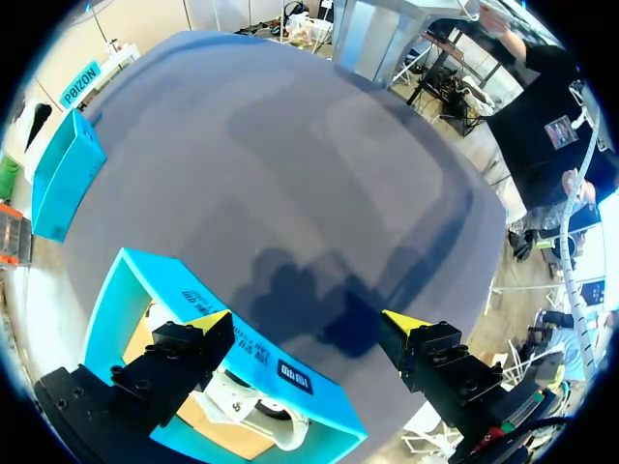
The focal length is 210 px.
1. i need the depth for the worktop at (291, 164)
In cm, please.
35.7 centimetres
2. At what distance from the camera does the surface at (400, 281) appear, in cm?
33.7 centimetres
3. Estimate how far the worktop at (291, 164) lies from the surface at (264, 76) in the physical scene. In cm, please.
30.0 centimetres
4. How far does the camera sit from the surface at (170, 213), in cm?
31.7 centimetres
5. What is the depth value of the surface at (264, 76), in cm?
40.4 centimetres
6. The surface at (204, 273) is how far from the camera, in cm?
30.5 centimetres
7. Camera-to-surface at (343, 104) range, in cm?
40.3 centimetres
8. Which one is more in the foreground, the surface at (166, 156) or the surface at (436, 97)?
the surface at (166, 156)
